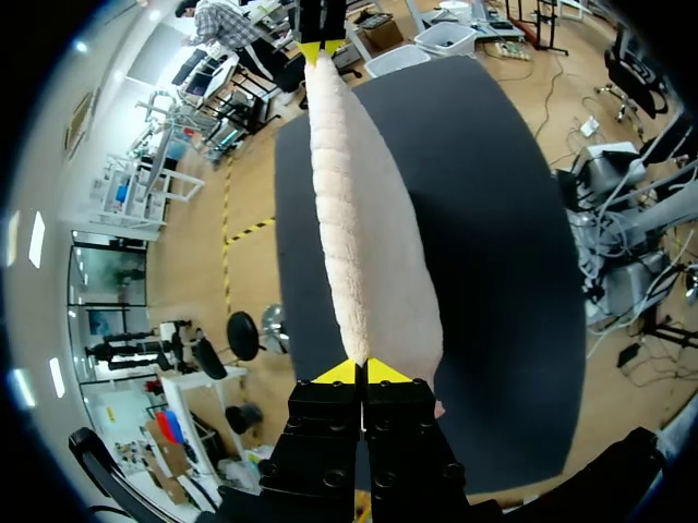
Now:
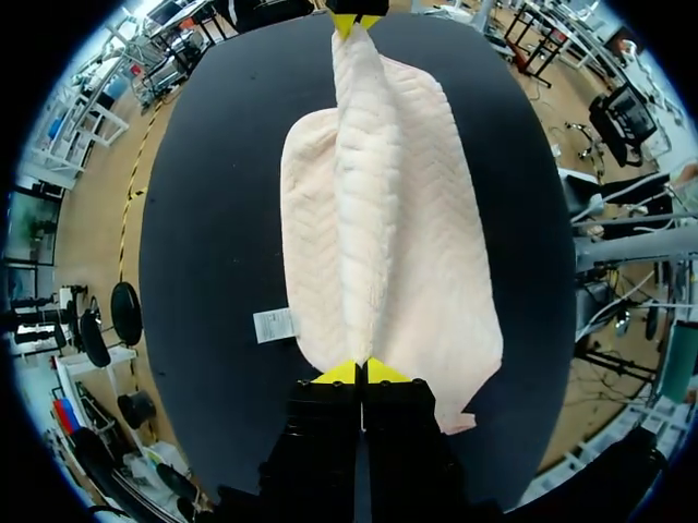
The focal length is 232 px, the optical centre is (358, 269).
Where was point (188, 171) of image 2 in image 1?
[308, 234]
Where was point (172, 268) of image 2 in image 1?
[311, 292]
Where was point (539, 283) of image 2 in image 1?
[537, 270]
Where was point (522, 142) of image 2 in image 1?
[516, 167]
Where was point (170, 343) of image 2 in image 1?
[311, 337]
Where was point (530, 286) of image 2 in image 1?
[529, 273]
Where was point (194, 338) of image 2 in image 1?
[330, 330]
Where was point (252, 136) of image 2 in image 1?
hidden
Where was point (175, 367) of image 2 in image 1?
[314, 352]
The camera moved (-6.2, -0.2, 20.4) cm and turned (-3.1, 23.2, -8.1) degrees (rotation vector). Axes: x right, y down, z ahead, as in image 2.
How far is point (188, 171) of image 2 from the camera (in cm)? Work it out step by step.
In image 1: (308, 234)
Lens distortion: too large to triangulate
Depth by eye ≈ 24.3 cm
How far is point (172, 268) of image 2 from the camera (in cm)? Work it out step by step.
In image 1: (311, 292)
Lens distortion: too large to triangulate
Depth by eye ≈ 23.5 cm
